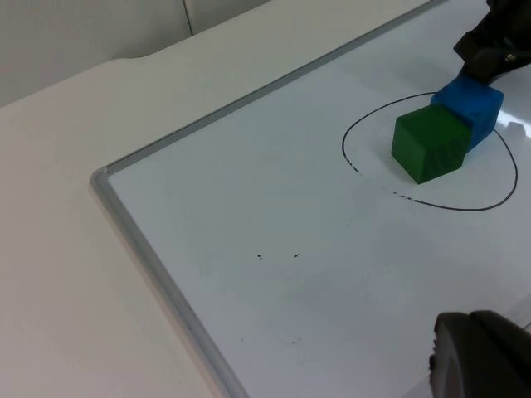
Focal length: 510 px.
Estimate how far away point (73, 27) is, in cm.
64.7
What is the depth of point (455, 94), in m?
0.496
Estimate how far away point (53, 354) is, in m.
0.421
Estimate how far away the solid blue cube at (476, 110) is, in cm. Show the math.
True span ~ 6.4 cm
Opposite edges: (453, 80), (492, 130)
Apparent span = sqrt((492 - 453)**2 + (130 - 80)**2) = 63 px
Depth = focal length * true span / apparent span = 510 * 6.4 / 63 = 51.8 cm
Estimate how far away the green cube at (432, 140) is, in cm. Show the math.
True span ~ 7.5 cm
Opposite edges: (393, 156), (468, 127)
Apparent span = sqrt((468 - 393)**2 + (156 - 127)**2) = 80 px
Depth = focal length * true span / apparent span = 510 * 7.5 / 80 = 47.8 cm
